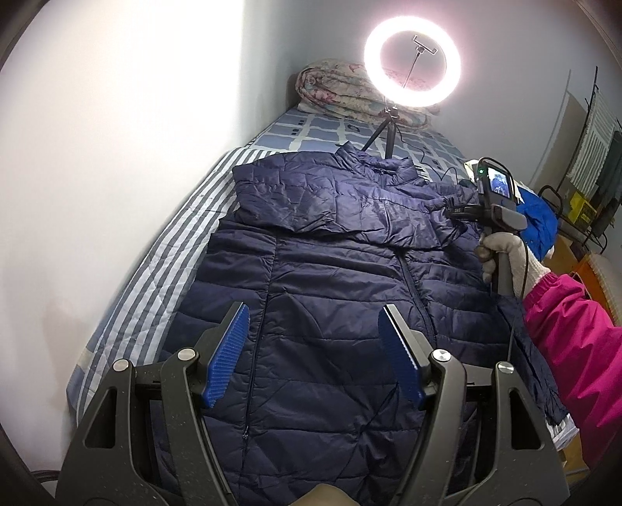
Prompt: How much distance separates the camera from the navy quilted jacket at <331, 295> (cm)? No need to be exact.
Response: 30 centimetres

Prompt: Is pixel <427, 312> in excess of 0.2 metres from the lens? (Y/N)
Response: Y

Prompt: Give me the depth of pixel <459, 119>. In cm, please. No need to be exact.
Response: 133 centimetres

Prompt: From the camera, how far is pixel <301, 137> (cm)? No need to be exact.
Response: 78 centimetres

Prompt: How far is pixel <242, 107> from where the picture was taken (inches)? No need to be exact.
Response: 24 inches

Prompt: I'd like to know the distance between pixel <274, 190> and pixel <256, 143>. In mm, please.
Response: 344 millimetres

